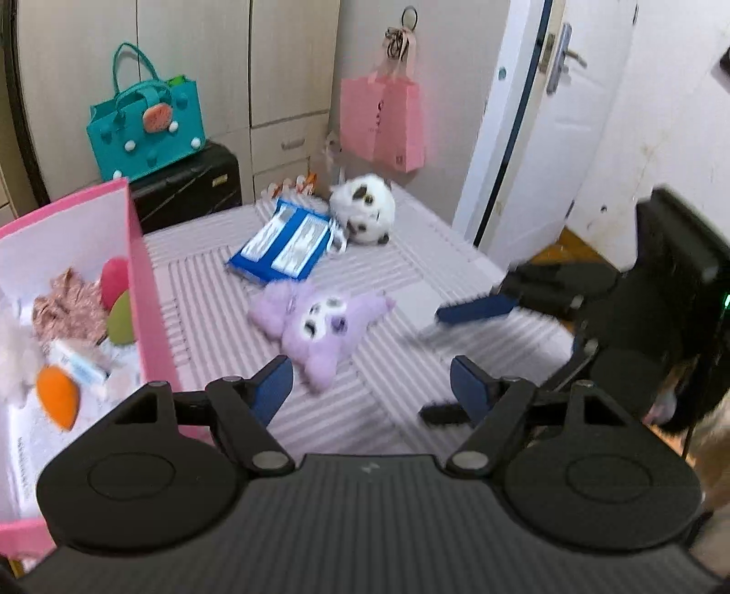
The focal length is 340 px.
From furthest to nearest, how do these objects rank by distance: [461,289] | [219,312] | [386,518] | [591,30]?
[591,30], [461,289], [219,312], [386,518]

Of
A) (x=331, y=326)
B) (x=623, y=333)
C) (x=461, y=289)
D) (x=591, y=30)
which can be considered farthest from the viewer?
(x=591, y=30)

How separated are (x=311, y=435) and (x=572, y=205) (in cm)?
171.6

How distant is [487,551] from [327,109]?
4.379 ft

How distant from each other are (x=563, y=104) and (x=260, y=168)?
1.039m

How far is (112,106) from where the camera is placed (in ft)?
1.914

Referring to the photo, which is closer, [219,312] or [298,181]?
[219,312]

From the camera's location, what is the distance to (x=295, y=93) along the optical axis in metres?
1.027

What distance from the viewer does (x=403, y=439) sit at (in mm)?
232

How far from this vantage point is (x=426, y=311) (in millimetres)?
327

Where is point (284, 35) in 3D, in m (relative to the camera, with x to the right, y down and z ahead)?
(-0.262, -0.780, 0.847)

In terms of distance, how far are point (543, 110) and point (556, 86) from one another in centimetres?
8.6

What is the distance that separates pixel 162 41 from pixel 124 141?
314 mm

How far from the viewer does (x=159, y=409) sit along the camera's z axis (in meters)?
0.070

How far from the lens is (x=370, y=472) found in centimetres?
5.3

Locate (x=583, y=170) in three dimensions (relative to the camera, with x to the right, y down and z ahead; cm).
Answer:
(99.2, -51.4, 127.8)

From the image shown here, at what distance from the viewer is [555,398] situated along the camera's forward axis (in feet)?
0.282

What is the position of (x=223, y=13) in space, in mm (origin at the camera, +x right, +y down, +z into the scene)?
(-404, -753, 668)

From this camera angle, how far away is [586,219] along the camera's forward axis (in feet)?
4.757

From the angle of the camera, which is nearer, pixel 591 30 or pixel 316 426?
pixel 316 426

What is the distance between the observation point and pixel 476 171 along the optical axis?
0.864 m

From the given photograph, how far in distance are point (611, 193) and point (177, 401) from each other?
177.4cm

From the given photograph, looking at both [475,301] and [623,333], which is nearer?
[623,333]
